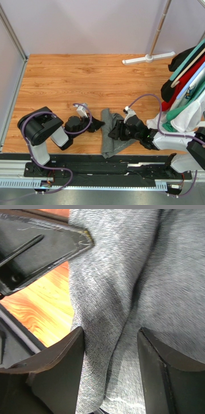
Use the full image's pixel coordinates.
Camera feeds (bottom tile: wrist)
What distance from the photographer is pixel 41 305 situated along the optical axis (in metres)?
0.257

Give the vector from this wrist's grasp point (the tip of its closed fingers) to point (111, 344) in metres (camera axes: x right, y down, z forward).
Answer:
(0.001, 0.010, 0.002)

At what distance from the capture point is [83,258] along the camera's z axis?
0.144m

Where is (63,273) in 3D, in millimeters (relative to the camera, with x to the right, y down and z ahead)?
(-45, -44, 215)

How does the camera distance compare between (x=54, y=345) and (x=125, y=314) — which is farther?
(x=125, y=314)

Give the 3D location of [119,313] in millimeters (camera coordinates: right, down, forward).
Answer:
(14, 1, 143)

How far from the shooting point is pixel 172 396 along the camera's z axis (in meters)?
0.063

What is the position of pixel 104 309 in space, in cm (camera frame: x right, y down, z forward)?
(0.2, -0.2, 14.1)

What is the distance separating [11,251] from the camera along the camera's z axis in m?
0.148

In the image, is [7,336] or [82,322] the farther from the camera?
[7,336]

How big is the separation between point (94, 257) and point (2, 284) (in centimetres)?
7.9

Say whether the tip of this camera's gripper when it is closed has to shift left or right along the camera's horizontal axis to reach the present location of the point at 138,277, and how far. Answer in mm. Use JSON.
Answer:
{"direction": "right", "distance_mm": 22}

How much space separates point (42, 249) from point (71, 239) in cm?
2.5

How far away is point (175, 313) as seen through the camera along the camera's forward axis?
131 millimetres

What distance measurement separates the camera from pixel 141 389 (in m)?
0.154

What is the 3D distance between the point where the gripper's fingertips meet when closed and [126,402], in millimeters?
68

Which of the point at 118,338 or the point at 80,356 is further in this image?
the point at 118,338

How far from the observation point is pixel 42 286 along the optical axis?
247 mm

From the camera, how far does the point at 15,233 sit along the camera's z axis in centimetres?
13.8

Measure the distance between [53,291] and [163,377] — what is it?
18.9 cm

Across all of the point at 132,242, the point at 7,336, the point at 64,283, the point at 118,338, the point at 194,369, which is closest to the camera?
the point at 194,369

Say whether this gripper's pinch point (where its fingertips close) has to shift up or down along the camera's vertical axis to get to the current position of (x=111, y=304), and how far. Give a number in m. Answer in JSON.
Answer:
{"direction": "up", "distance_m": 0.022}

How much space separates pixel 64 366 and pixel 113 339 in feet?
0.217

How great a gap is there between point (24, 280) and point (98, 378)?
104 mm

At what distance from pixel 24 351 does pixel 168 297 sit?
0.261 metres

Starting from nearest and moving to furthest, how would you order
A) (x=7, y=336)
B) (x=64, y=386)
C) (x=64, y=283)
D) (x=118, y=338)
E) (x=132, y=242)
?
(x=64, y=386) < (x=132, y=242) < (x=118, y=338) < (x=64, y=283) < (x=7, y=336)

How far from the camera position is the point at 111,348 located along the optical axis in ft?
0.501
